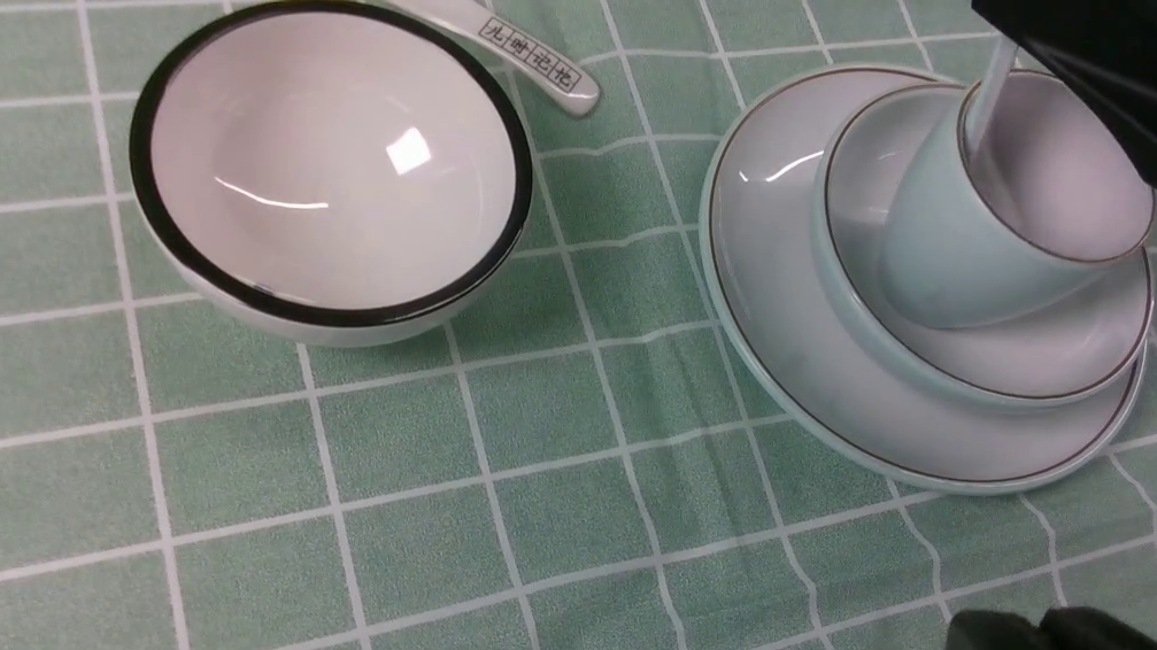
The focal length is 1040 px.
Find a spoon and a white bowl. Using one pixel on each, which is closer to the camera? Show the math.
Spoon: at (548, 78), depth ≈ 39.2 cm
White bowl: at (329, 151), depth ≈ 33.6 cm
Comparison: 33.6 < 39.2
Closer: white bowl
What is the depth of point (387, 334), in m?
0.298
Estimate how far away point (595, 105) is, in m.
0.401
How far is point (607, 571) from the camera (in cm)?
33.4
